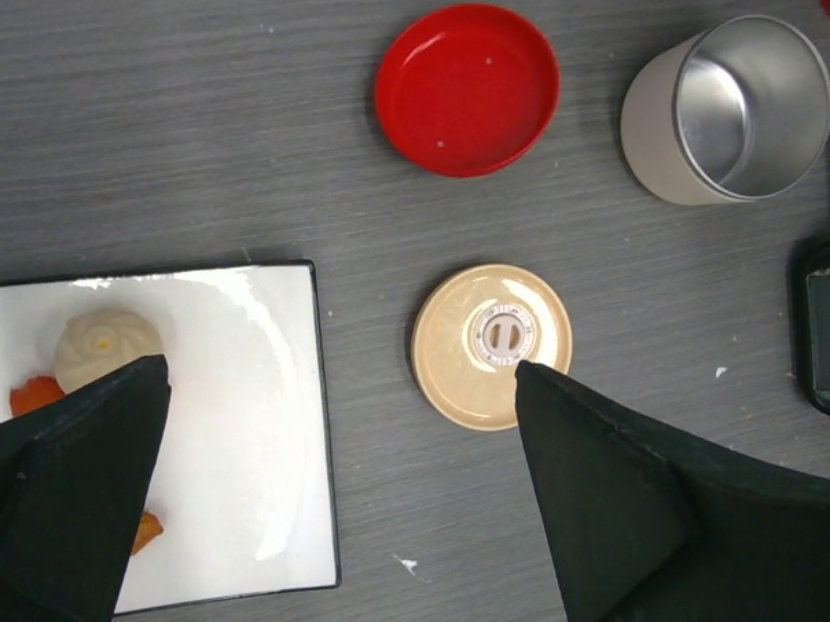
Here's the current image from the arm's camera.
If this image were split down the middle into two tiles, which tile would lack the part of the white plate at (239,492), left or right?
right
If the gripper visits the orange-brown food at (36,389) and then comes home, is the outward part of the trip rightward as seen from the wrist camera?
no
